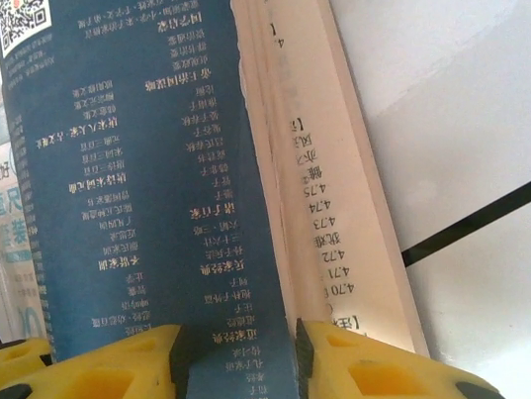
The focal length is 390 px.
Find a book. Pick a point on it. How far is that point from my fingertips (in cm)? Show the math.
Where the fingertips would meet: pixel (240, 344), depth: about 9.3 cm
Book: pixel (196, 196), depth: about 9.6 cm
Ahead = object depth - fingertip depth = 9.6 - 9.3 = 0.3 cm
Right of the fingertips: about -1.1 cm
Down from the fingertips: about -3.5 cm
Total distance = sqrt(ahead^2 + right^2 + down^2) = sqrt(0.3^2 + (-1.1)^2 + (-3.5)^2) = 3.7 cm
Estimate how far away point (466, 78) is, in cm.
9.1
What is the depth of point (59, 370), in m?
0.068
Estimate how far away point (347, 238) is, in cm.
10.0
